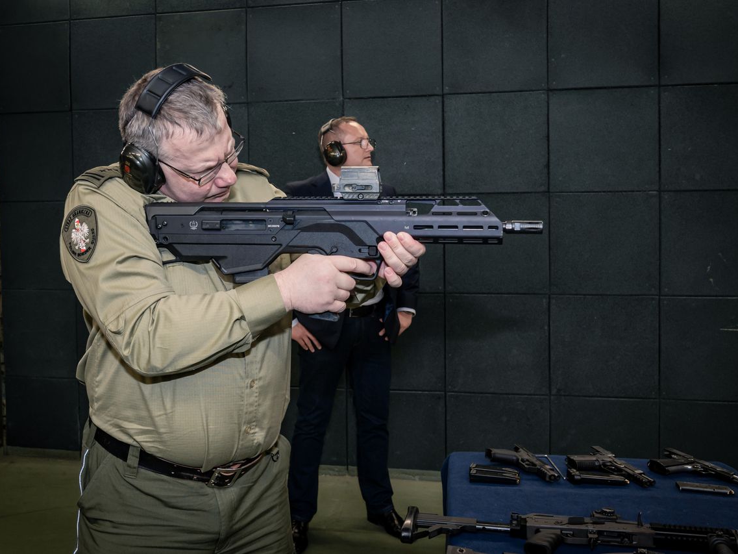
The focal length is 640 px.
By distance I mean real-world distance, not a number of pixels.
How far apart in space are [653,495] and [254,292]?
1258 mm

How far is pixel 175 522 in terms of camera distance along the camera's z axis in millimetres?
1321

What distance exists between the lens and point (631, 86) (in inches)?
129

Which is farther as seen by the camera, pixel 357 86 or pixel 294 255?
pixel 357 86

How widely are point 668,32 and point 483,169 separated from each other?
1.14 metres

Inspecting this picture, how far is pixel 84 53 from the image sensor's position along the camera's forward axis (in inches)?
150

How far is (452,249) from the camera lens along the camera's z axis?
137 inches

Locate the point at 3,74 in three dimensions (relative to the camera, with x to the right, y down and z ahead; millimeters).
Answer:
(-2194, -1216, 3899)

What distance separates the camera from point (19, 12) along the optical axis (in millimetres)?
3848

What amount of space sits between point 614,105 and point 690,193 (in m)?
0.59

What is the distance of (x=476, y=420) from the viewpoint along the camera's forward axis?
3504mm

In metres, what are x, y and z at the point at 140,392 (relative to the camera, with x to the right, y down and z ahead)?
(-0.46, 0.23, 1.31)

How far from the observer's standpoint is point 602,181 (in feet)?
10.9

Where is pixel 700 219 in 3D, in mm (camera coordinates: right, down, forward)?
(1690, -292, 3252)

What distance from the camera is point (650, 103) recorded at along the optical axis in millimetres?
3262

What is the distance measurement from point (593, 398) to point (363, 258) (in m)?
2.36

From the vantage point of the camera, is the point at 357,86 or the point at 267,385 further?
the point at 357,86

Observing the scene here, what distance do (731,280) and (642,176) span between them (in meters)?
0.70

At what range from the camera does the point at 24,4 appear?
12.6ft

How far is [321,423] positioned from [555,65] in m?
2.17

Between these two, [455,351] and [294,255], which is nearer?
[294,255]

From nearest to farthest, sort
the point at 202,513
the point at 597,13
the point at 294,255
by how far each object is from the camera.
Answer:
the point at 202,513, the point at 294,255, the point at 597,13

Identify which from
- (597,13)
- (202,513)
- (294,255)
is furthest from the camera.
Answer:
(597,13)
